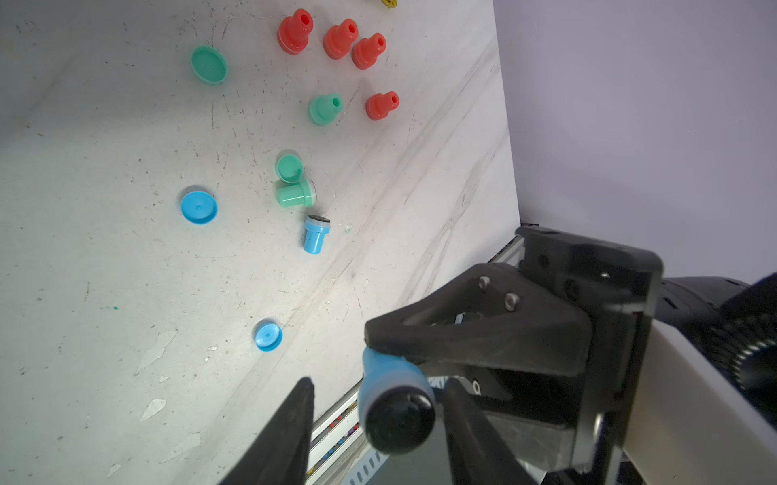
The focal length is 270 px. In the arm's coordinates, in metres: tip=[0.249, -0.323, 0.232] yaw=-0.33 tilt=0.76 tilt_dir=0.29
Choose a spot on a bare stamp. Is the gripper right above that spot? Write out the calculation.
Bare stamp: pixel (389, 376)
Spot straight below the gripper: (382, 393)
Offset right in the picture ~ 0.001 m
Offset up in the picture ~ 0.006 m
Picture right, in the arm's axes = (cos(yaw), sin(yaw)) = (cos(-0.33), sin(-0.33)) = (0.946, -0.324)
Picture up, in the arm's axes = (-sin(yaw), cos(yaw)) = (0.324, 0.946)
Move = offset right * picture right + offset up * picture up = 0.001 * (0.946, -0.324) + 0.006 * (0.324, 0.946) = (0.003, 0.005) m
Target = tip + move = (0.249, -0.323) + (0.003, 0.005) = (0.252, -0.318) m
Length of the move = sqrt(0.003**2 + 0.005**2) = 0.006 m
Lined up (within 0.02 m)? 0.006 < 0.02, so yes
